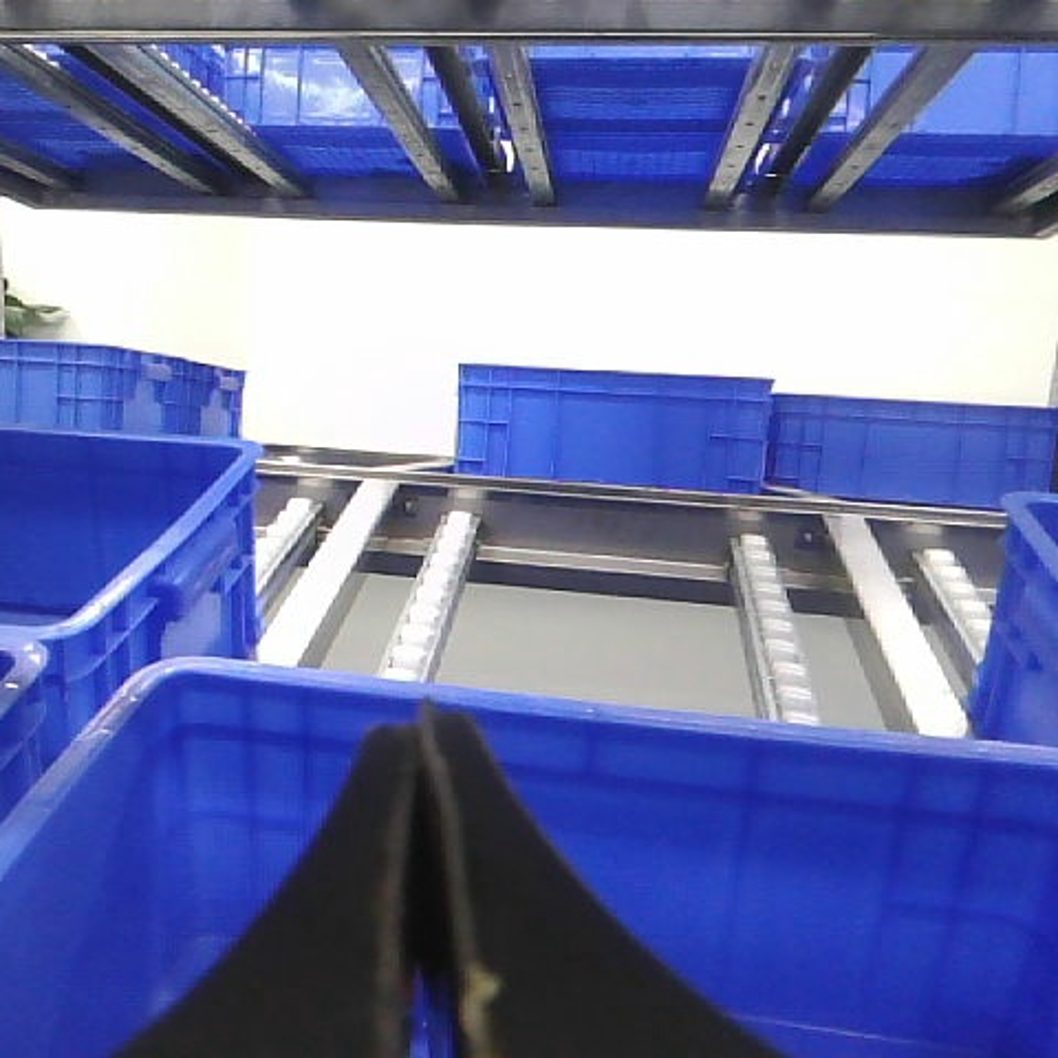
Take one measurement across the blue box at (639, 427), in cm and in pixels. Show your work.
Physical span ≈ 41.6 cm
Edge pixels: (458, 415), (766, 437)
Span in the image = sqrt((766 - 458)^2 + (437 - 415)^2) = 309 px
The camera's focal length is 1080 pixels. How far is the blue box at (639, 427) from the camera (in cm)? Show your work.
Distance = focal length * physical span / span in the image = 1080 * 41.6 / 309 = 145.4 cm
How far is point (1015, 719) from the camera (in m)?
0.690
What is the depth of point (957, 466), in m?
1.747
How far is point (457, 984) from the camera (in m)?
0.071
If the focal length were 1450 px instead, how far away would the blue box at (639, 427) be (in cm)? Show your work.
Distance = focal length * physical span / span in the image = 1450 * 41.6 / 309 = 195.2 cm
